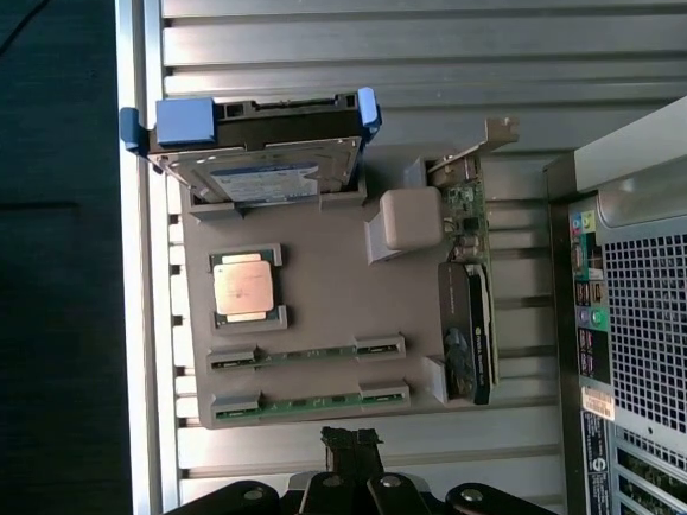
<question>Tell me whether the ram at column 310, row 399 is closer to the camera than the point at column 205, row 509. Return JSON.</question>
<answer>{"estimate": false}</answer>
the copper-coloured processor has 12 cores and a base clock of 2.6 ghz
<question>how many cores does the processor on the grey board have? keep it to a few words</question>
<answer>12 cores</answer>
<question>Looking at this photo, what's the depth of the point at column 635, row 306? (in cm) Return JSON.</question>
<answer>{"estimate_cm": 29.6}</answer>
<question>what is distance between the ram at column 310, row 399 and the point at column 591, row 428
(in cm) Return JSON.</question>
<answer>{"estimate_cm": 21.7}</answer>
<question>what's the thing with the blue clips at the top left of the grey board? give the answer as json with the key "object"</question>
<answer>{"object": "hard drive"}</answer>
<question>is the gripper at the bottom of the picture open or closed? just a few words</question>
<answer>it looks closed</answer>
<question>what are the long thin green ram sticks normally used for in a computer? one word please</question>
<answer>memory</answer>
<question>In this photo, does the point at column 231, row 4 lie less than 87 cm from the point the shot was taken from? Return JSON.</question>
<answer>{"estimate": true}</answer>
